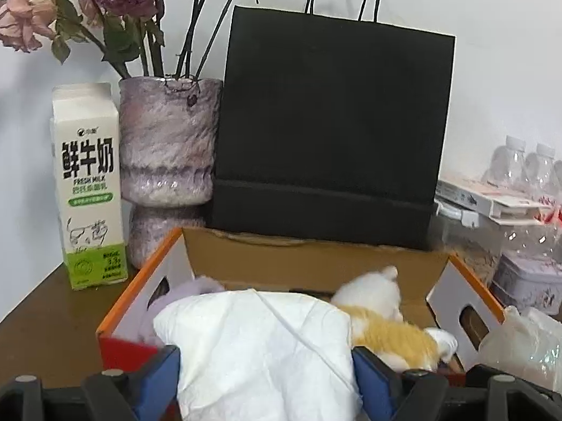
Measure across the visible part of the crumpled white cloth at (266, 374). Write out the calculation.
Real span ~ 6.3 cm
Endpoints: (180, 374), (354, 374)
Apparent span = 354 - 180 = 174 px
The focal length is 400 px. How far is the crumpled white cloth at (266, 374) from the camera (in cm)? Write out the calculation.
Distance from the camera = focal length * real span / apparent span = 400 * 6.3 / 174 = 14.5 cm
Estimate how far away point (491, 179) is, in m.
0.520
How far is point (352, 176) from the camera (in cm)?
43.4
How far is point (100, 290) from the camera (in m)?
0.439
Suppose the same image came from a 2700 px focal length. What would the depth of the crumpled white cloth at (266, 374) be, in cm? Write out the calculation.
Distance from the camera = focal length * real span / apparent span = 2700 * 6.3 / 174 = 97.8 cm
